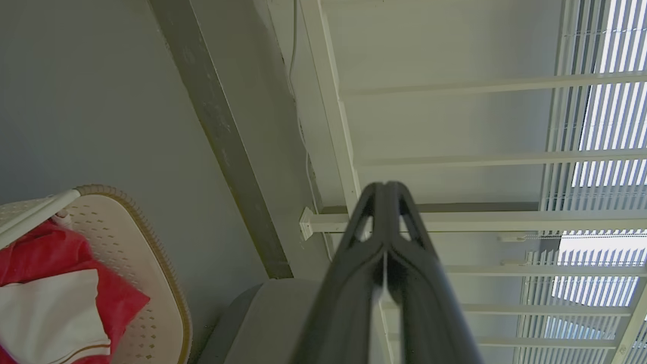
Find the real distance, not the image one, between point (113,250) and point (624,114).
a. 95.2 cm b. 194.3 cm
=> a
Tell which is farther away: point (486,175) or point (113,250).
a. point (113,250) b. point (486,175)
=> b
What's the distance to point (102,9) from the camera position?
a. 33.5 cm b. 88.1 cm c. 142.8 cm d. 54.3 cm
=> d
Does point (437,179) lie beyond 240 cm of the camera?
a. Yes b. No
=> b
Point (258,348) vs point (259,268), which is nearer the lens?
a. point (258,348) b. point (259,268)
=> a
